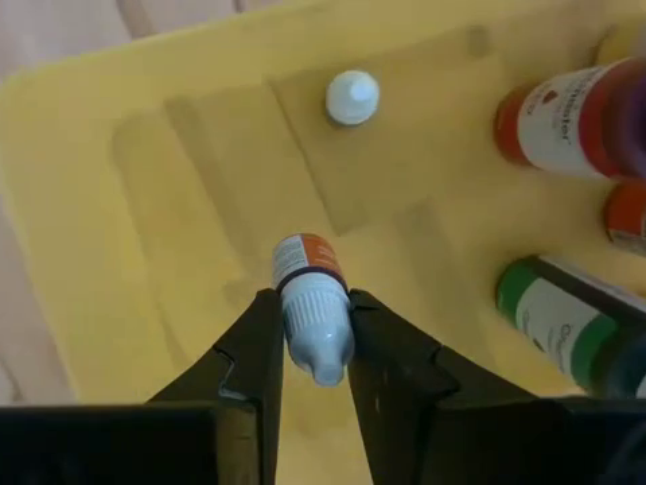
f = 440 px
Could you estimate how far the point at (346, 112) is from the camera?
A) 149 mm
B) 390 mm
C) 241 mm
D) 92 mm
A
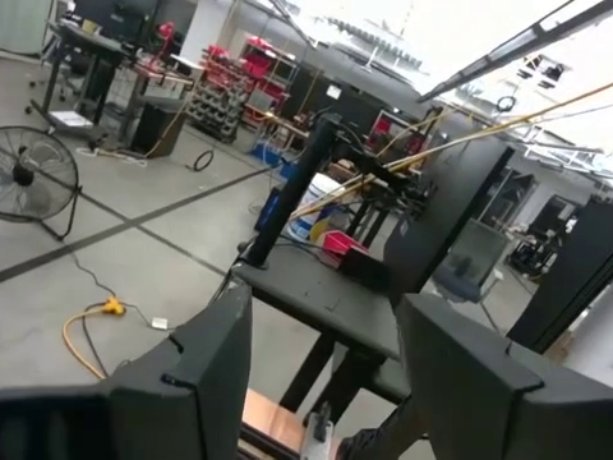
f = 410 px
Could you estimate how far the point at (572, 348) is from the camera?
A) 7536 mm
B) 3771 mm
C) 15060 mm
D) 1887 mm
B
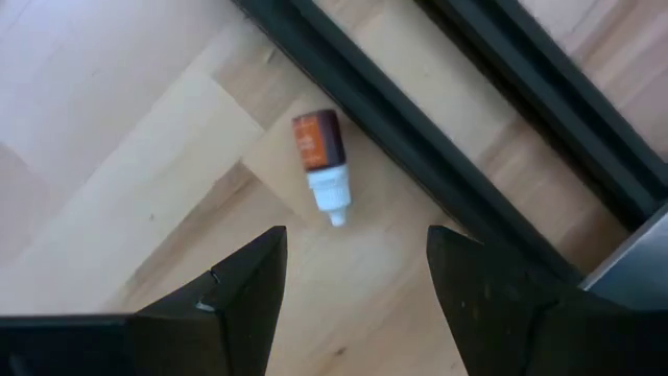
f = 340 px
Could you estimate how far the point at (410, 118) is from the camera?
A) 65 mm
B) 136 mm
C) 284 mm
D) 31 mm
B
